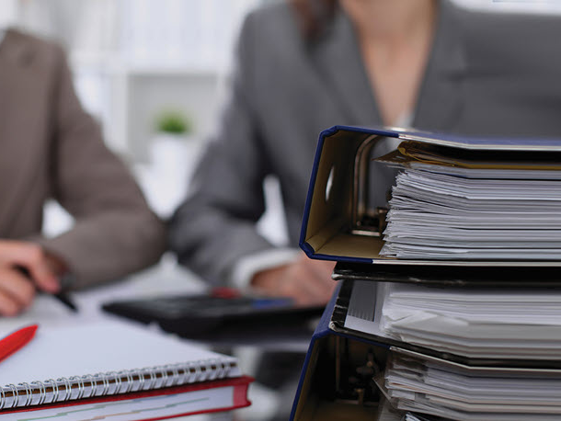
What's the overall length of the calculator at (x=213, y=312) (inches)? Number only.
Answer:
7.5
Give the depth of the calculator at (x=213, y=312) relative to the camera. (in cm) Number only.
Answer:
86.5
